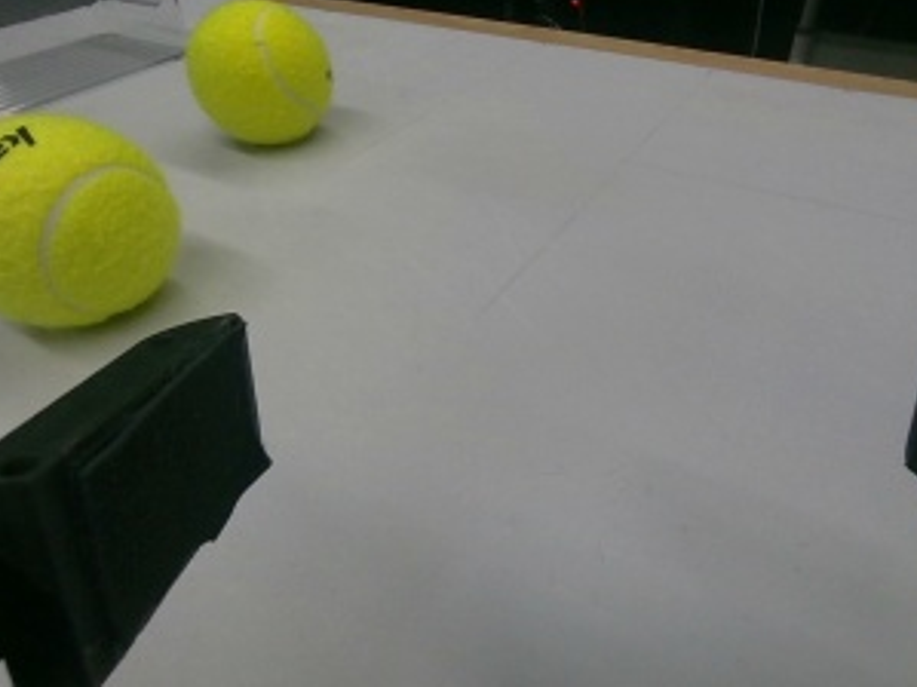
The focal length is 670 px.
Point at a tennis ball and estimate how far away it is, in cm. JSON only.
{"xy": [50, 216], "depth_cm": 18.3}
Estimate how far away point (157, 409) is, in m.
0.067
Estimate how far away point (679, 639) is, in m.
0.140
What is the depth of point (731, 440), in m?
0.182
